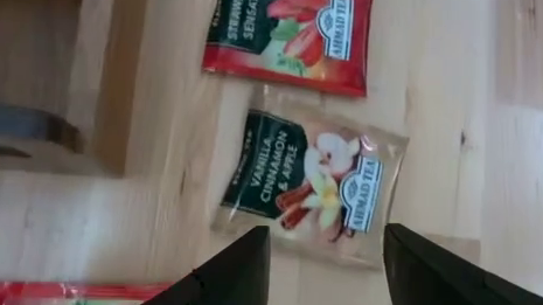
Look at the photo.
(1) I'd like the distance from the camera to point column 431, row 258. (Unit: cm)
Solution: 8
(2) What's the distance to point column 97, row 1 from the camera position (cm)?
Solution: 12
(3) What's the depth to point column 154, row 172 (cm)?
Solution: 16
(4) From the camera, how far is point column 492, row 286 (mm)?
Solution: 64
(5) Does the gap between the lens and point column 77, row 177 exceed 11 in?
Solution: No.
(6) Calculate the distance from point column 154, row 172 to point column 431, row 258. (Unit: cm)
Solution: 11
